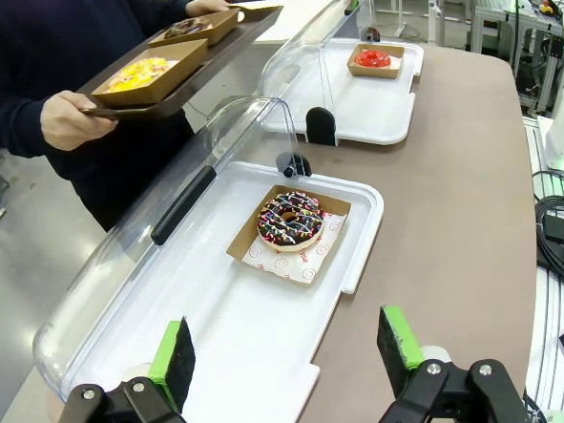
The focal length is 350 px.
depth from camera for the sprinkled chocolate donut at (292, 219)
about 479 mm
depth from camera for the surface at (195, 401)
about 359 mm
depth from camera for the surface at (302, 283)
about 428 mm
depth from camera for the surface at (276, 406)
about 339 mm
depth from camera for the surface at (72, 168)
about 573 mm
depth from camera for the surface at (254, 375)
about 371 mm
